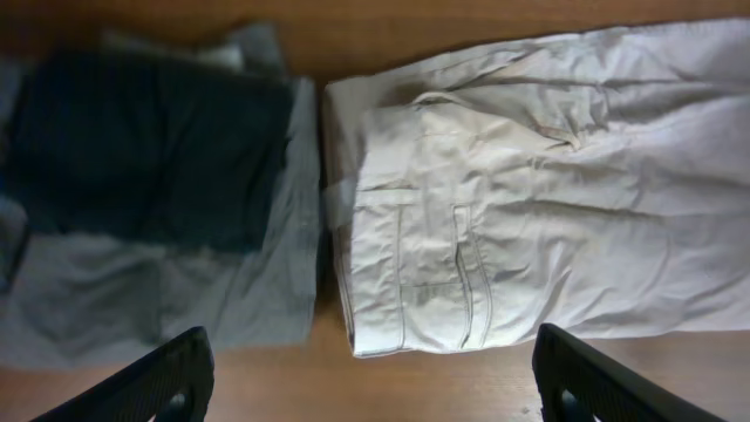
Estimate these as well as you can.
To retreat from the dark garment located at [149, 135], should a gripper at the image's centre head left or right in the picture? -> right
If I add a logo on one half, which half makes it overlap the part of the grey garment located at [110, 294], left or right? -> left
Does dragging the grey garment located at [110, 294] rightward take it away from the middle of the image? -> no
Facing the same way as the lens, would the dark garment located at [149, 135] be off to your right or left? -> left
